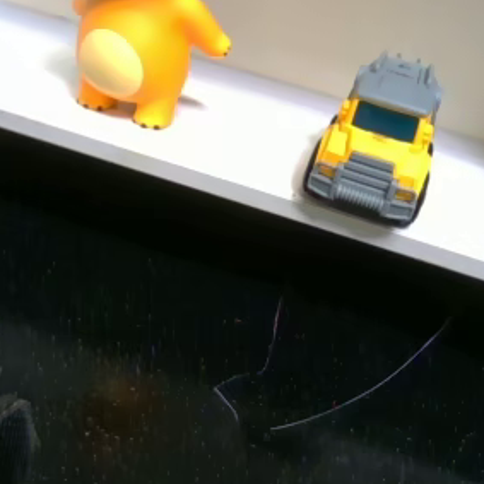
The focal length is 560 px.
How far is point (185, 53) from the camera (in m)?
0.325
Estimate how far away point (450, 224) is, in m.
0.319
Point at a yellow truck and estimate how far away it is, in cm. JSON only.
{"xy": [366, 175], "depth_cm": 26.6}
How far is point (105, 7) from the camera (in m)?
0.307
